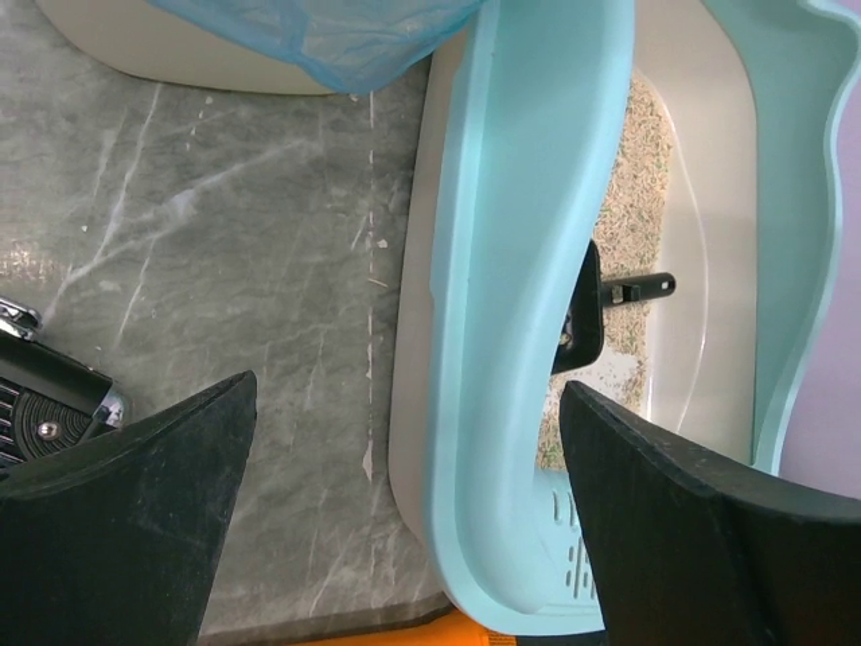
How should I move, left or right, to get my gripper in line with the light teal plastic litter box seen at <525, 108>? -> right
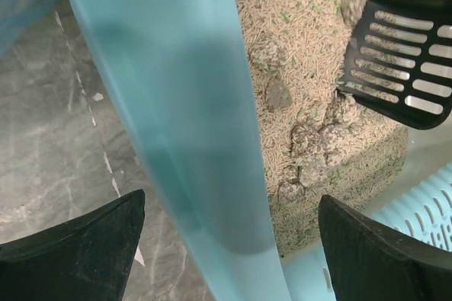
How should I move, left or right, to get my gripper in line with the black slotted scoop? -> right
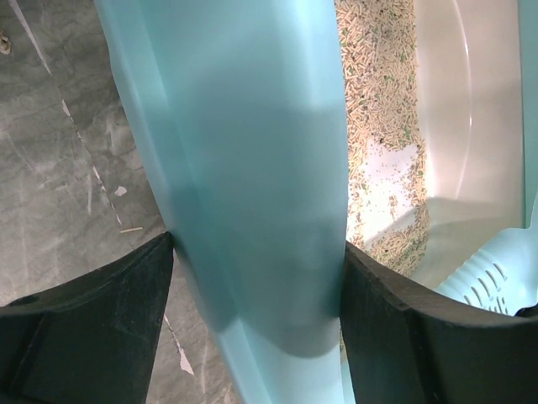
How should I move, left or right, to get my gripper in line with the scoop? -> right
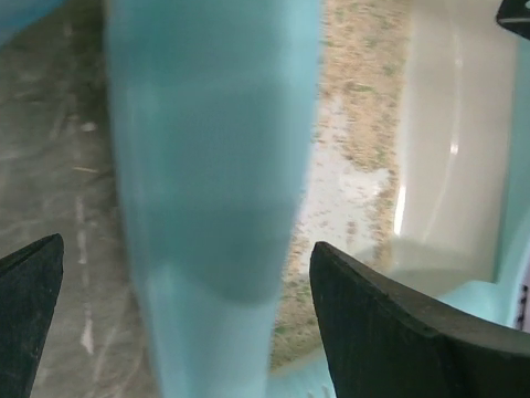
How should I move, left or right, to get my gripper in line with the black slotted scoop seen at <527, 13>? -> right
